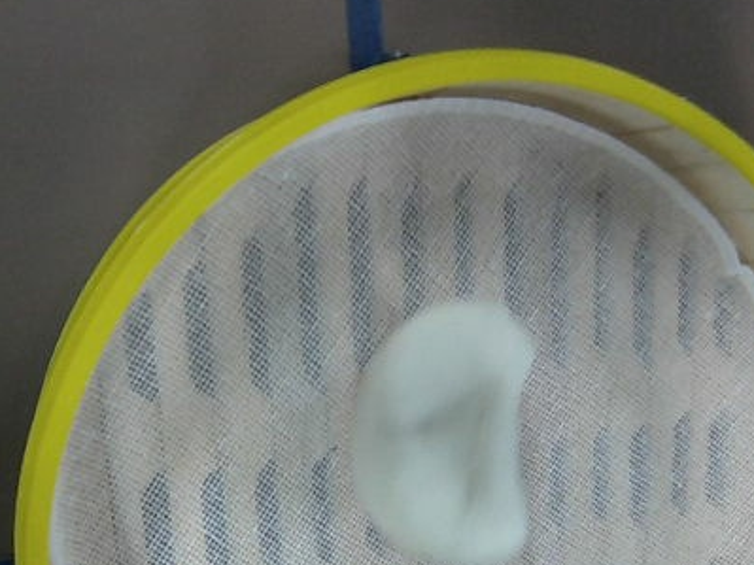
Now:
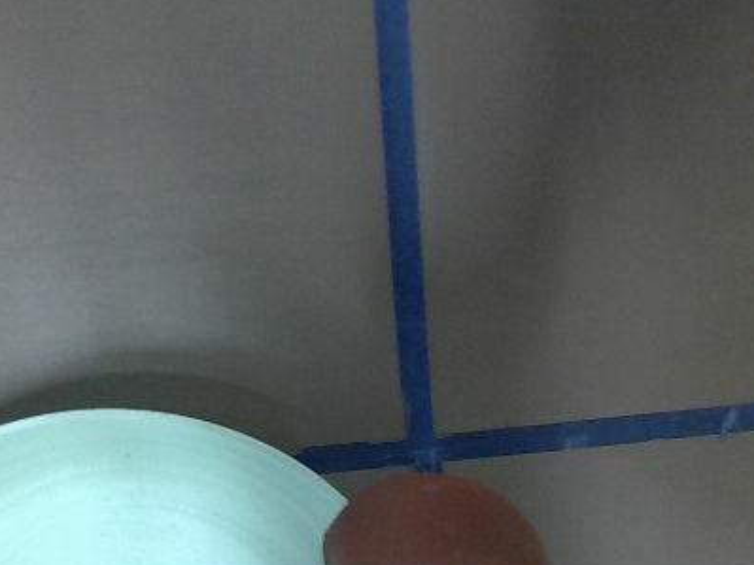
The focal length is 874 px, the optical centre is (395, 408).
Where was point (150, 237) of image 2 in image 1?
out of view
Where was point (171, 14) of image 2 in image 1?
out of view
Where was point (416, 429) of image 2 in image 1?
out of view
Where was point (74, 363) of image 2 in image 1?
out of view
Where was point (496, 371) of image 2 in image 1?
out of view
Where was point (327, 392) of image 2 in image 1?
out of view
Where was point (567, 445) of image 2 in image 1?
out of view
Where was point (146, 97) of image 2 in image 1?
out of view
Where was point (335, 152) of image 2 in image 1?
out of view
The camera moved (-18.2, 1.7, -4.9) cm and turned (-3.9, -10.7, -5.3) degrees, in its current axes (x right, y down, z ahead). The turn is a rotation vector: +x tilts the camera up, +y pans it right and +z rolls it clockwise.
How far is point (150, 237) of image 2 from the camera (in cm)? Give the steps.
Match in image 1: out of view, so can't triangulate
Estimated depth ≈ 28.2 cm
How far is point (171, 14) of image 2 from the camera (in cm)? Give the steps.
Match in image 1: out of view, so can't triangulate
Estimated depth ≈ 26.4 cm
